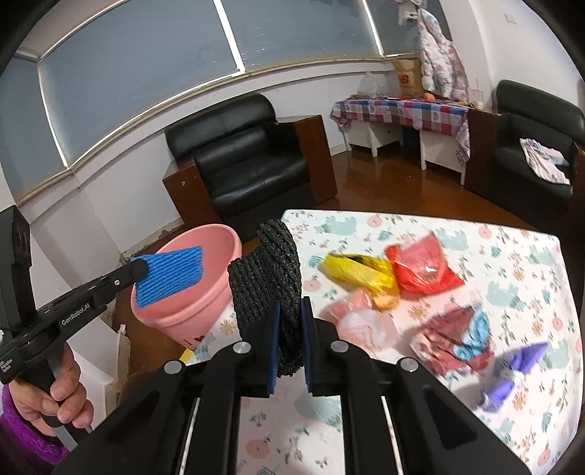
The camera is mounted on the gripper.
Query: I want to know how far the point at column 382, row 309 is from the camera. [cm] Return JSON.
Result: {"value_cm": 22.1}
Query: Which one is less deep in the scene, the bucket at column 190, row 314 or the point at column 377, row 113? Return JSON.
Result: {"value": "bucket at column 190, row 314"}
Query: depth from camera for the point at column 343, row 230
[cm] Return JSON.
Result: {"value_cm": 34.6}
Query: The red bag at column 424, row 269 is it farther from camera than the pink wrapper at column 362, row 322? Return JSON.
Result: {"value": true}
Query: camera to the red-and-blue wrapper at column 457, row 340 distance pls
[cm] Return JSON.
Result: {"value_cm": 14.4}
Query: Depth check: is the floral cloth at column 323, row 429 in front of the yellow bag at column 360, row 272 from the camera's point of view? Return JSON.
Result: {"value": true}
